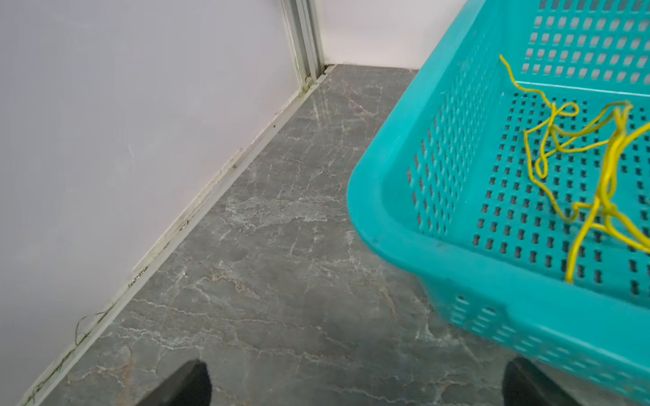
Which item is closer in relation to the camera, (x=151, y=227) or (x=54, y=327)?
(x=54, y=327)

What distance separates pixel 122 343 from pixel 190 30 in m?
0.26

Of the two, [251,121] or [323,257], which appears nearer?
[323,257]

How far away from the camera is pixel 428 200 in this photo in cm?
16.0

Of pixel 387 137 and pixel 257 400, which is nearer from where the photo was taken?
pixel 387 137

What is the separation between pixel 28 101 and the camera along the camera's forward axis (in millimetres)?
212

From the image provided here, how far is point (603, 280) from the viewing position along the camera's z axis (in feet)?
0.56

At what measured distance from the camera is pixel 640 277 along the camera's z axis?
16.5 cm

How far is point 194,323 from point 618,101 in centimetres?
41.0

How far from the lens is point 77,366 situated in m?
0.21

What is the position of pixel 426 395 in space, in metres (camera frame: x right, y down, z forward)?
(0.054, 0.095, 0.155)

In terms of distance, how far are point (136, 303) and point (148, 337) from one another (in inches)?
1.24

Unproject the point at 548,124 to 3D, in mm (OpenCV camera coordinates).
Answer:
(207, -68, 263)

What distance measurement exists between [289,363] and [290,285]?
4.9 centimetres

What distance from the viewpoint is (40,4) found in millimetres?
209

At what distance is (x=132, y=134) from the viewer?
0.890 feet

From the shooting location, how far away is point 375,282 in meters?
0.20
